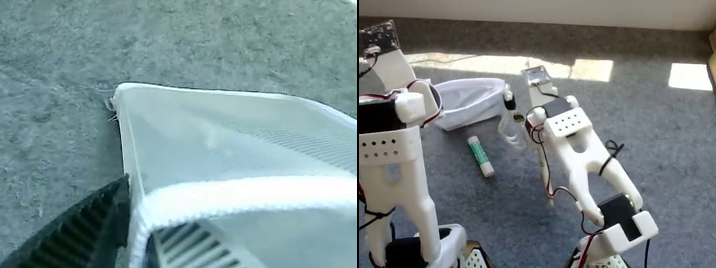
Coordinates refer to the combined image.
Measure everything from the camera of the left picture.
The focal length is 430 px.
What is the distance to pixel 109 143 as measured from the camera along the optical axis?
0.958 ft

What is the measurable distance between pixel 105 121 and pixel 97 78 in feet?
0.10

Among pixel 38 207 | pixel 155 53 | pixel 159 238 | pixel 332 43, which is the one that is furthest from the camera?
pixel 332 43

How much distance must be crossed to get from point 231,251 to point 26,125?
8.63 inches

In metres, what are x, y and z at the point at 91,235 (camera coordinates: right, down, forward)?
(-0.022, 0.026, 0.111)

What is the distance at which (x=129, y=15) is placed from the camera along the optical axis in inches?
11.98

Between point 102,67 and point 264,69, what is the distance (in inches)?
4.54

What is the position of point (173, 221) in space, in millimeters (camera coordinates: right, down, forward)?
(-1, 22, 108)

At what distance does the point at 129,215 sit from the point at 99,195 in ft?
0.04

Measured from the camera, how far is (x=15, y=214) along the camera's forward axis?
27.8 cm

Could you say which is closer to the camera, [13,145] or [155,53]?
[13,145]

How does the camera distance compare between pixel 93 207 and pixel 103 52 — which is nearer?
pixel 93 207

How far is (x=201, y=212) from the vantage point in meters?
0.11

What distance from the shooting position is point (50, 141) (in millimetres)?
286

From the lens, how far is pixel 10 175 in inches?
11.02

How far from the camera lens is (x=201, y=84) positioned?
0.31m

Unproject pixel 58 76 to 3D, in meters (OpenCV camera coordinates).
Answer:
(-0.082, -0.040, 0.292)

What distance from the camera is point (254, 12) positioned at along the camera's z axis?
1.046 ft

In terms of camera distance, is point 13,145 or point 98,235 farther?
point 13,145

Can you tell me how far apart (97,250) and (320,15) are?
0.28m

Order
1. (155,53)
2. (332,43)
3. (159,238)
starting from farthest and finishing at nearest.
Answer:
(332,43), (155,53), (159,238)

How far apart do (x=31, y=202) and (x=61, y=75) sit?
88mm

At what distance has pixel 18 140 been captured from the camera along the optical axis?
28.3 cm
